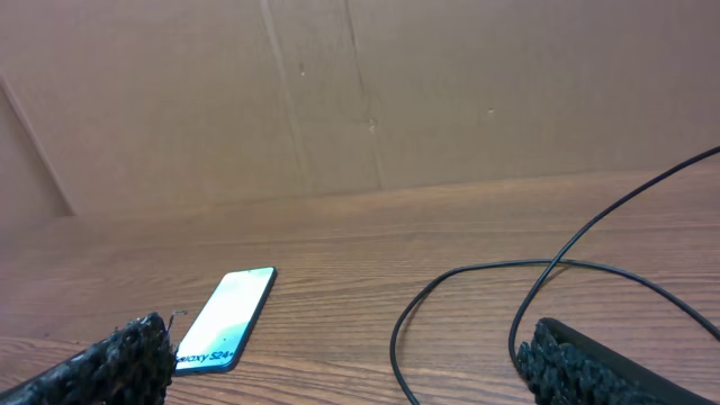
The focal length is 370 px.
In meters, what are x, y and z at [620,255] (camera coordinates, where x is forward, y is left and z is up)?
(0.373, -0.272, -0.056)

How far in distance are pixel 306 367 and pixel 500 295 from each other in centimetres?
19.8

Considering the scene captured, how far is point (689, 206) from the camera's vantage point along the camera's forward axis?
422mm

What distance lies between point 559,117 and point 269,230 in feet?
1.576

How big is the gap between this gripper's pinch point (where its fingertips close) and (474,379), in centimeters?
23.5

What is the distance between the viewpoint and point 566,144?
54.6cm

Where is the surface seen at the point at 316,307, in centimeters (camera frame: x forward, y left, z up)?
(40.3, 4.4, -11.7)

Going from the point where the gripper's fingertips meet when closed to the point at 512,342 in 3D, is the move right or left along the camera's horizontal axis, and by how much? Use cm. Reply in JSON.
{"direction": "right", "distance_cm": 13.2}

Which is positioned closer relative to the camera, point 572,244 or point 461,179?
point 572,244

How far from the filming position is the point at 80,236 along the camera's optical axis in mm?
778

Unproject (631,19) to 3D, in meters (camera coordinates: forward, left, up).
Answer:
(0.461, -0.351, 0.232)

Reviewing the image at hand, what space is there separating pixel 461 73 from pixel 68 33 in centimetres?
75.7

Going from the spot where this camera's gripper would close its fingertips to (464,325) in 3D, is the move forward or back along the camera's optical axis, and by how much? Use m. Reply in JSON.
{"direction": "forward", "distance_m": 0.241}

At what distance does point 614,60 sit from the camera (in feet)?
1.588

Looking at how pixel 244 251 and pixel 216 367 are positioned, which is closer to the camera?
pixel 216 367

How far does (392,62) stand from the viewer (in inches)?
22.31

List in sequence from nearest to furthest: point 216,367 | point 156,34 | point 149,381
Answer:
point 149,381 → point 216,367 → point 156,34

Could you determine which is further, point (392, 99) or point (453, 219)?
point (392, 99)

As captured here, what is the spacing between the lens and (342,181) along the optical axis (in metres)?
0.680

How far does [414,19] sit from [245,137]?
370mm

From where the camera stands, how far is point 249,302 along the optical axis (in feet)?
1.391

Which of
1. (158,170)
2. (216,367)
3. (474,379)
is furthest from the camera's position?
(158,170)

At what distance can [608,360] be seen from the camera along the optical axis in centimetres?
6.9

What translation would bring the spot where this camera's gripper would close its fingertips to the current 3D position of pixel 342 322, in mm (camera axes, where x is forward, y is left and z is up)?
(279, 14, -89)

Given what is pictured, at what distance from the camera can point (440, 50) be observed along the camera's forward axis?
1.771 ft

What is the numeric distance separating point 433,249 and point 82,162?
33.59 inches

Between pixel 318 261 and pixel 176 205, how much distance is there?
19.64 inches
